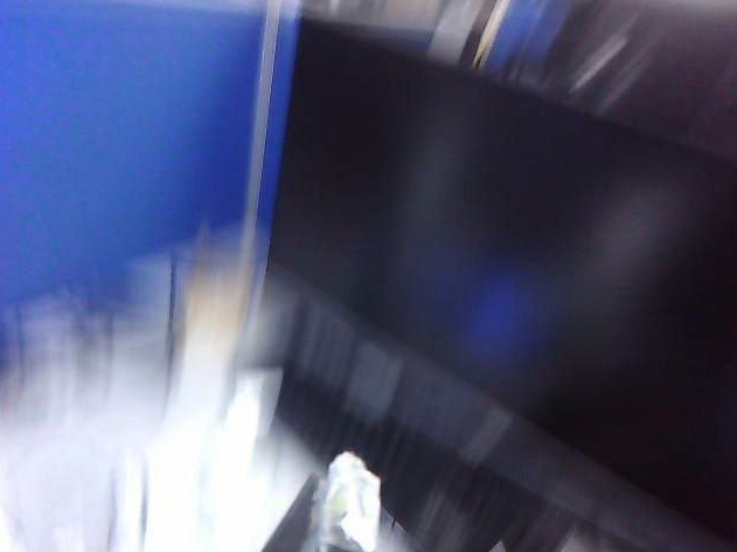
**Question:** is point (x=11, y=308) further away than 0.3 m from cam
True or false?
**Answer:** True

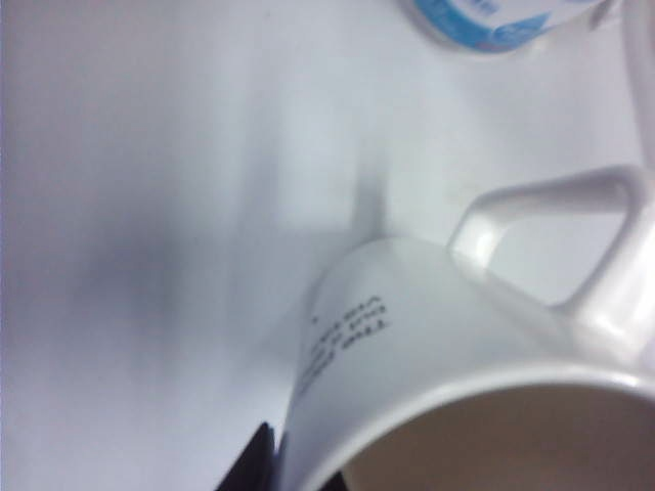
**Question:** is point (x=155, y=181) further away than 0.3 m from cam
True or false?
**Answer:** False

